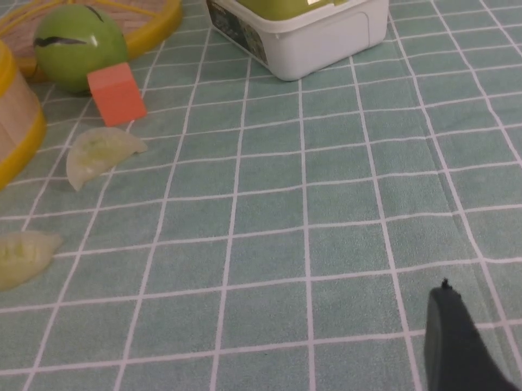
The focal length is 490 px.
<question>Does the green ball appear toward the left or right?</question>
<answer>Left.</answer>
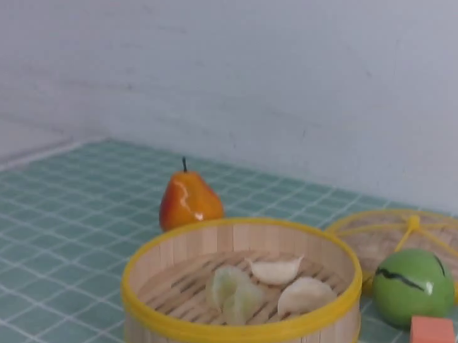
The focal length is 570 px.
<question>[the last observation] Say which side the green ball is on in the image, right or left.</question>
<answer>Right.</answer>
